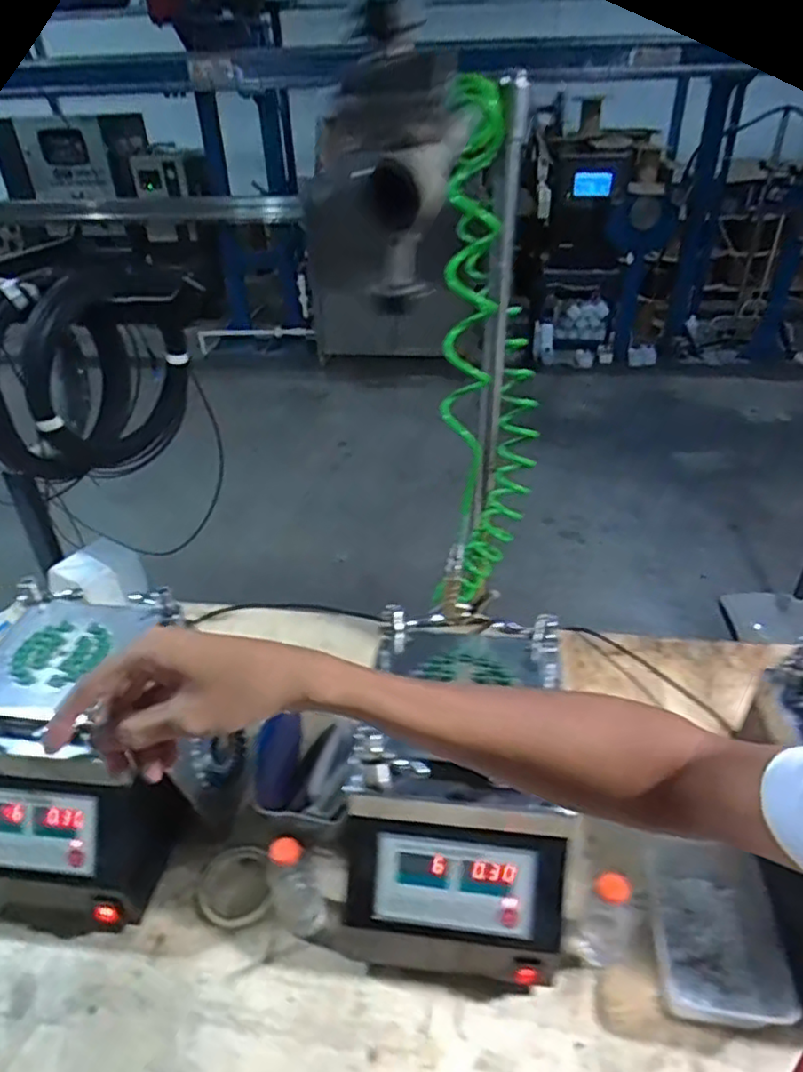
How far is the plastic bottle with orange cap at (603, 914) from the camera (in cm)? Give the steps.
Opposite edges: (621, 873), (593, 968)
True span ≈ 10.4 cm
Span in the image = √((621 − 593)² + (968 − 873)²) = 99 px
Focal length ≈ 640 px
Depth = focal length × true span ÷ span in the image = 640 × 10.4 ÷ 99 = 67.2 cm
